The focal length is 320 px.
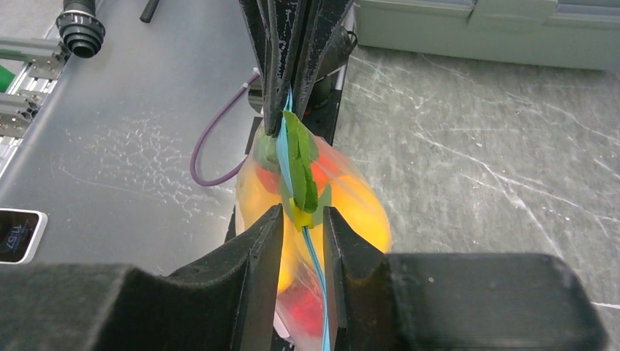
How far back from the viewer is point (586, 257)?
1.287 feet

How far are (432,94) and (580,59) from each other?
21.7 cm

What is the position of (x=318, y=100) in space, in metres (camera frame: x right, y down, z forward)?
(0.004, -0.110, 0.475)

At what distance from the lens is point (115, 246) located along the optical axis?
1.436 feet

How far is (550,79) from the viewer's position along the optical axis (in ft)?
1.606

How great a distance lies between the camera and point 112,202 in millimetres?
462

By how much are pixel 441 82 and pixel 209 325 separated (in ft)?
1.727

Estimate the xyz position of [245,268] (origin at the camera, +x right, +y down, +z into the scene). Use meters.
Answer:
(-0.017, 0.023, 0.078)

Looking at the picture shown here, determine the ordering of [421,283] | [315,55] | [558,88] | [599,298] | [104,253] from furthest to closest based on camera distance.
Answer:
[558,88] > [104,253] > [599,298] > [315,55] > [421,283]

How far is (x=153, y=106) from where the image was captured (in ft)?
1.709

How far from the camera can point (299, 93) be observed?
0.440 feet

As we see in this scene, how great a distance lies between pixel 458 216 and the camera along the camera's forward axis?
42.2 centimetres

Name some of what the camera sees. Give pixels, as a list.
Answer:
- zipper (313, 256)

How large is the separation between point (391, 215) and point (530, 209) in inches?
7.24

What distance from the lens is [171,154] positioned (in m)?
0.485

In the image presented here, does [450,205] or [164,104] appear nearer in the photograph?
[450,205]

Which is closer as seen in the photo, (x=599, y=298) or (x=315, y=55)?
(x=315, y=55)

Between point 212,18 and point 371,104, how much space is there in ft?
1.127
